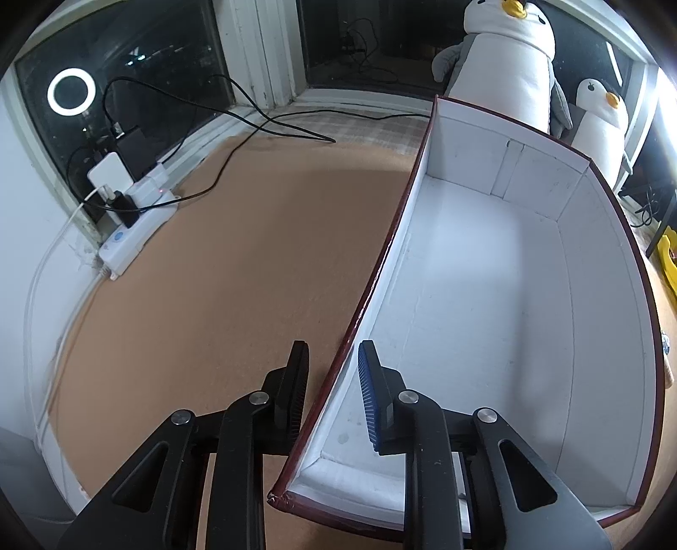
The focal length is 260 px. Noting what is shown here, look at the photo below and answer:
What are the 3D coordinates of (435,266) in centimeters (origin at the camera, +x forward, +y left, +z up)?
(20.5, -8.4, 1.2)

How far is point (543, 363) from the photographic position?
151 millimetres

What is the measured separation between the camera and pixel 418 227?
0.749ft

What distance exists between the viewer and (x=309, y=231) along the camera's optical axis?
0.237 metres

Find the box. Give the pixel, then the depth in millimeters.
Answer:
(487,296), 187 millimeters

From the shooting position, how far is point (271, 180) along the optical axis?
0.944 ft

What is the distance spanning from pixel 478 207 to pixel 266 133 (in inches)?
13.25

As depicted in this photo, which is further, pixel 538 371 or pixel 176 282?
pixel 176 282

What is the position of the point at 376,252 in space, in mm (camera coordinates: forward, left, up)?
(218, -36, 25)

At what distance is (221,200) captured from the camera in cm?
27.6

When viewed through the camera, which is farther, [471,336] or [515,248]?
[515,248]

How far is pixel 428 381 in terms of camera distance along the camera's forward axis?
157 millimetres

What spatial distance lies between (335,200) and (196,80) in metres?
0.369

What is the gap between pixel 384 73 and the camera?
36.9 cm

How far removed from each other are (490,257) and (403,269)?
8.8 centimetres

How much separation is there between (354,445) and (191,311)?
0.551ft

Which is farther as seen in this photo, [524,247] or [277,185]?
[277,185]

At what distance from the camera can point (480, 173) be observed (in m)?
0.238
